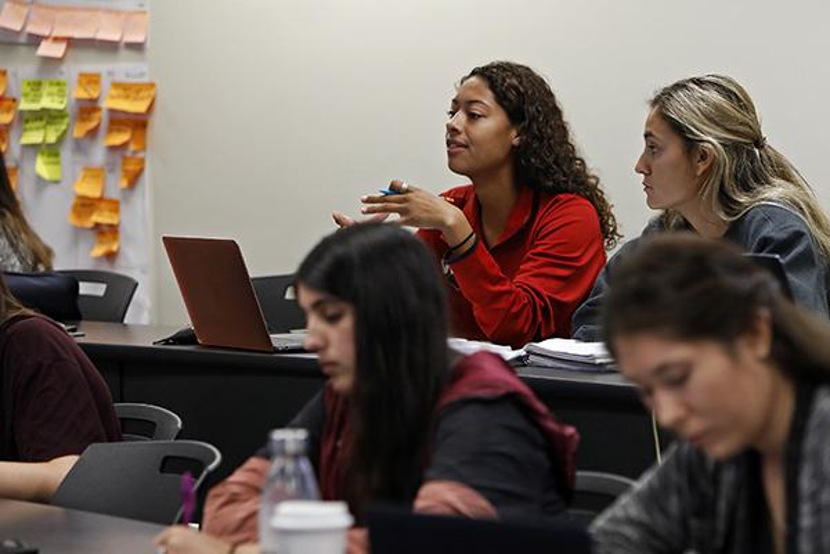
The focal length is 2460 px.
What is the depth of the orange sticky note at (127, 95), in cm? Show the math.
Opposite edges: (105, 97), (155, 99)
True size: about 18.5 cm
Apparent size = sqrt((155 - 105)^2 + (99 - 97)^2) = 50 px
Distance from the camera = focal length * true size / apparent size = 2460 * 18.5 / 50 = 910.2 cm
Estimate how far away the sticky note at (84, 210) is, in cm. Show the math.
Opposite edges: (85, 197), (79, 228)
True size: about 12.2 cm
Apparent size = sqrt((85 - 79)^2 + (228 - 197)^2) = 32 px
Distance from the camera = focal length * true size / apparent size = 2460 * 12.2 / 32 = 937.9 cm
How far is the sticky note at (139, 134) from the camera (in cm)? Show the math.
Opposite edges: (140, 119), (137, 152)
True size: about 12.4 cm
Apparent size = sqrt((140 - 137)^2 + (152 - 119)^2) = 33 px
Distance from the camera = focal length * true size / apparent size = 2460 * 12.4 / 33 = 924.4 cm
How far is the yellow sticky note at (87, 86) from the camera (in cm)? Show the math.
Opposite edges: (74, 89), (101, 89)
True size: about 10.3 cm
Apparent size = 101 - 74 = 27 px
Distance from the camera = focal length * true size / apparent size = 2460 * 10.3 / 27 = 938.4 cm
